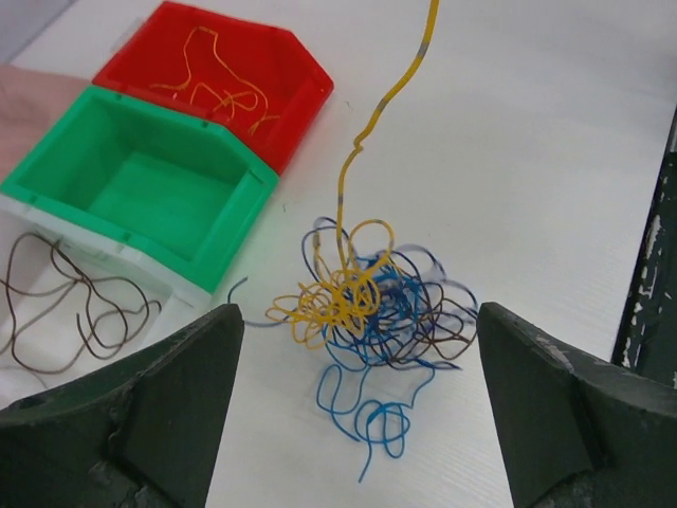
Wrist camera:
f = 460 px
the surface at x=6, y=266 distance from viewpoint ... 382 mm
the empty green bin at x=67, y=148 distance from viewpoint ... 406 mm
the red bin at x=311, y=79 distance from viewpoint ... 445 mm
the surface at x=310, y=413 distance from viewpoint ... 353 mm
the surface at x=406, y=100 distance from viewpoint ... 477 mm
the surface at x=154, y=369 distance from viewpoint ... 93 mm
